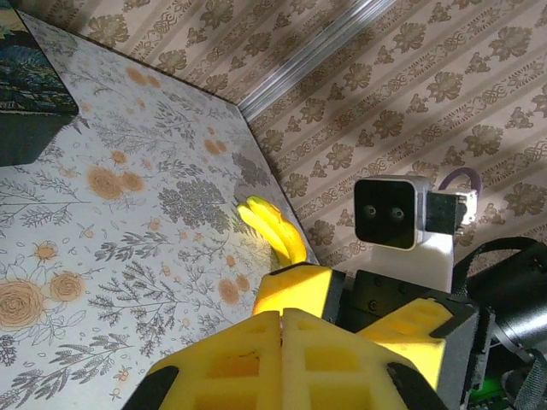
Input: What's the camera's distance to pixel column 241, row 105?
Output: 0.912m
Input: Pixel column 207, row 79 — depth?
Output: 0.768m
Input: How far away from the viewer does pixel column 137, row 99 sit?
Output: 0.550m
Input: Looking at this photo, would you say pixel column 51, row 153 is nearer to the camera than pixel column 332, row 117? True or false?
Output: true
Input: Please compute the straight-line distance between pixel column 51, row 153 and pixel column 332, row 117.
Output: 0.627m
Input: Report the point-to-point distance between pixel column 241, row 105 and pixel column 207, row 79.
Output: 0.159m
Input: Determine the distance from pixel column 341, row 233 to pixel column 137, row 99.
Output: 0.534m
